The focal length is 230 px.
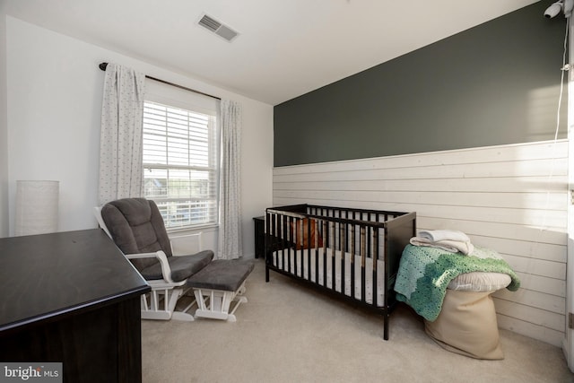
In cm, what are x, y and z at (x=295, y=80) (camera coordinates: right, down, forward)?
(11, -143, 293)

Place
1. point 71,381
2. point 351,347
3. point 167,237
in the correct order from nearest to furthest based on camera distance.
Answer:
point 71,381 < point 351,347 < point 167,237

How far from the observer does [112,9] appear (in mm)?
1763

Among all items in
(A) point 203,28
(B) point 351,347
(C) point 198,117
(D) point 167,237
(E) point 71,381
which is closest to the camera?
(E) point 71,381

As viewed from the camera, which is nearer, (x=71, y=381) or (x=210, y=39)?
(x=71, y=381)

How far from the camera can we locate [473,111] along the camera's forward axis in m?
1.96

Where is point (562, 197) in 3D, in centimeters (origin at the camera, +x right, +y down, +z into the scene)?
(193, 4, 159)

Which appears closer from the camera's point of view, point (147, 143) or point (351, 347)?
point (351, 347)

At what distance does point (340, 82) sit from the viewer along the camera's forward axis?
9.54ft

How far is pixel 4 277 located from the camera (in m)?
0.75

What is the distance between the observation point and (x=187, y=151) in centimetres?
288

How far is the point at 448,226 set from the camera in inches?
80.7

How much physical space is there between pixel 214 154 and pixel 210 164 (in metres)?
0.15

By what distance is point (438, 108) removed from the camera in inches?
84.3

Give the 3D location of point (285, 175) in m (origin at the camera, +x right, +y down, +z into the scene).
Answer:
(-0.02, -0.26, 3.63)

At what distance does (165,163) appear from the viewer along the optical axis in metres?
2.69

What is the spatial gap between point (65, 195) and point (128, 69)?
1369mm

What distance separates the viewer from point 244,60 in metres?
2.47

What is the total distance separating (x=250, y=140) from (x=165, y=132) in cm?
122

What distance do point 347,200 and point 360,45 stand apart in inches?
64.8

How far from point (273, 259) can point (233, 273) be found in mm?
707

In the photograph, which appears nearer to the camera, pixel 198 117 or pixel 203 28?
pixel 203 28

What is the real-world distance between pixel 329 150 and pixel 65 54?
2846 millimetres
